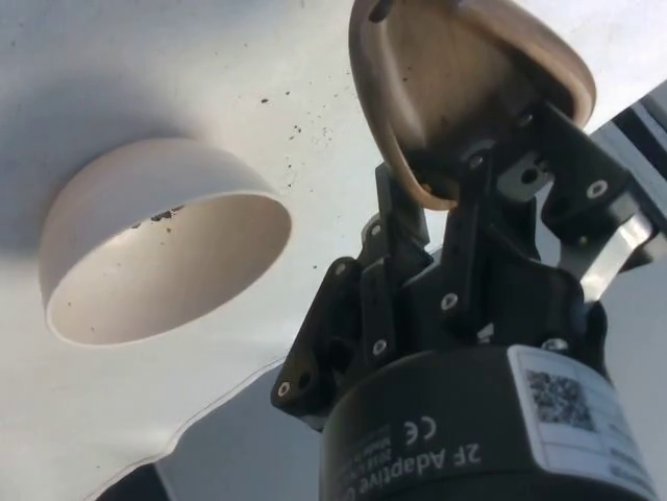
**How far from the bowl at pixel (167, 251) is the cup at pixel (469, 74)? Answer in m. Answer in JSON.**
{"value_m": 0.210}

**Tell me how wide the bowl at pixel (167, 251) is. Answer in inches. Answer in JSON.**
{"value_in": 4.1}

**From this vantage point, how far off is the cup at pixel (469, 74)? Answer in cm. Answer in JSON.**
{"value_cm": 19.6}

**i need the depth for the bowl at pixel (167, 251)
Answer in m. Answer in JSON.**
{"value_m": 0.349}

